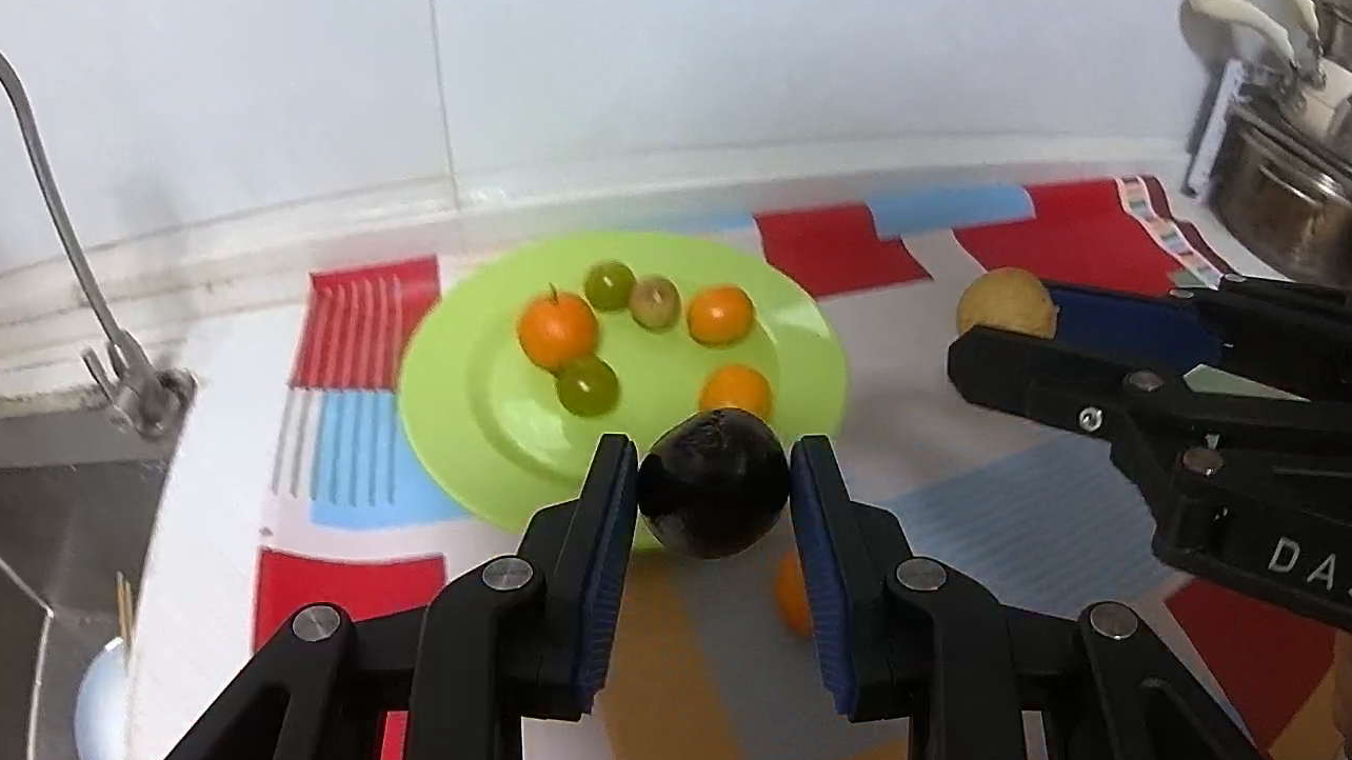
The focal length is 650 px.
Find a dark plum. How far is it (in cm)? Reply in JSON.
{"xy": [713, 497], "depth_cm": 11.3}
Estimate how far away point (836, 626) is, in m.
0.074
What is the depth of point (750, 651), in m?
0.215
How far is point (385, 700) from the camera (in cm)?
6.2
